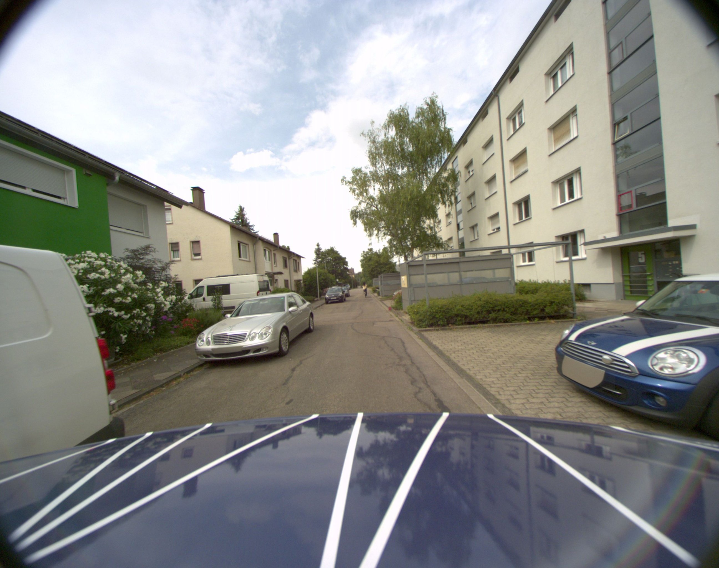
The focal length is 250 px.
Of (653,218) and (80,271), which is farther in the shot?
(653,218)

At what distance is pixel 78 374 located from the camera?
1675 mm

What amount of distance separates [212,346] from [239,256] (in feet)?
59.3

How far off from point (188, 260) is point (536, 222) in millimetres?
22635

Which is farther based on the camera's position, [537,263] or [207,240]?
[207,240]

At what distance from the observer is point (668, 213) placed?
820cm

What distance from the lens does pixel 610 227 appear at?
10162 mm

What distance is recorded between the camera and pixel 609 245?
9.58 m

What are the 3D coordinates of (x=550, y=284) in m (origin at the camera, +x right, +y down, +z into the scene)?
(9.61, -0.13, 12.82)

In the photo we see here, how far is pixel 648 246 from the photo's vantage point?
30.3 feet

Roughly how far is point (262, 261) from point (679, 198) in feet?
75.9

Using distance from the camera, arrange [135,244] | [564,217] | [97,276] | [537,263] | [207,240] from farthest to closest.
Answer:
[207,240]
[537,263]
[564,217]
[135,244]
[97,276]

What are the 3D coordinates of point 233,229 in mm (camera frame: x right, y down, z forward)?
(-9332, -4178, 18511)

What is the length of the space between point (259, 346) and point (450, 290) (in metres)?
8.02

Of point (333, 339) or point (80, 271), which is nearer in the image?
point (80, 271)

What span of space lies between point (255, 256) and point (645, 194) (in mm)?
23614

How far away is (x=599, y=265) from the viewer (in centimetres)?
1078

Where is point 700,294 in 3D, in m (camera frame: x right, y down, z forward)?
(3.81, 0.08, 2.84)

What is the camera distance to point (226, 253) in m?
18.0

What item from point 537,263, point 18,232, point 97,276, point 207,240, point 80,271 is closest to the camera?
point 80,271

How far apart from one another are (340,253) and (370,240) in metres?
43.0

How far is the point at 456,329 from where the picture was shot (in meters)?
7.46

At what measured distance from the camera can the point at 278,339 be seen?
5.64m
